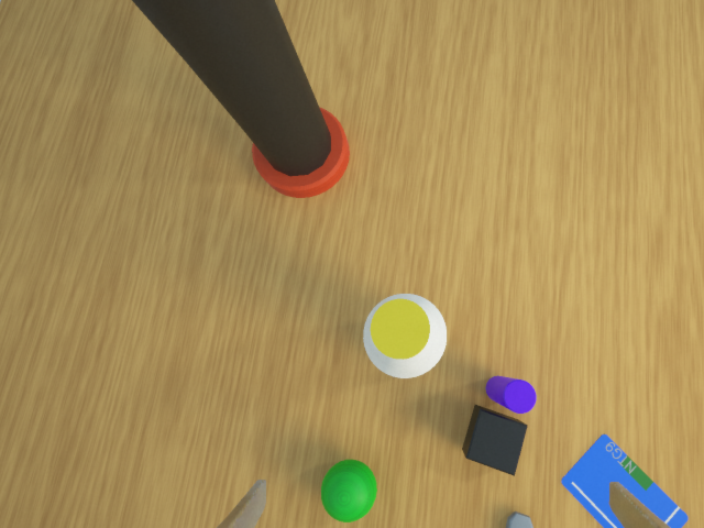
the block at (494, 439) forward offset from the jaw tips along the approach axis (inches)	7
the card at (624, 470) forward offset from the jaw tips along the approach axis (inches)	8
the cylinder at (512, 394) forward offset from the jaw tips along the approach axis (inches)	6
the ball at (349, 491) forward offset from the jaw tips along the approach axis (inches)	7
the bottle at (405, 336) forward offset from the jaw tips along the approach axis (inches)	3
